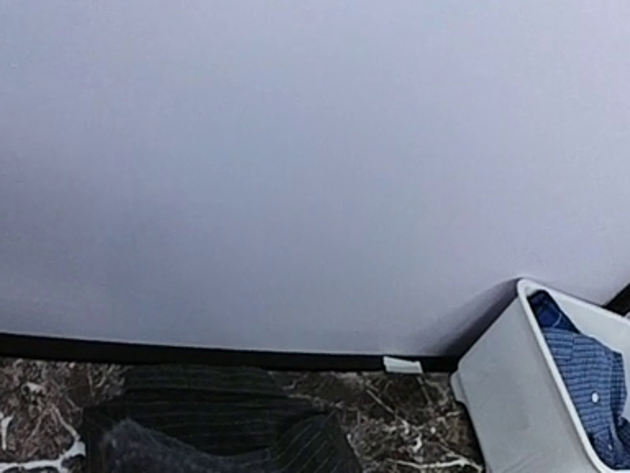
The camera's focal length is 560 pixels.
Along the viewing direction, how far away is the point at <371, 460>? Its depth is about 56.8 centimetres.
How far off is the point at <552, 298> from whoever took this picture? Its depth is about 66.2 centimetres.
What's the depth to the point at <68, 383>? Its depth is about 45.3 centimetres.
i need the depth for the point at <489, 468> The point at <489, 468> sits about 62.0 centimetres away.
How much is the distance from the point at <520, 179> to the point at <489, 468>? I'd say 35.0 centimetres.
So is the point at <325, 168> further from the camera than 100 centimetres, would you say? No
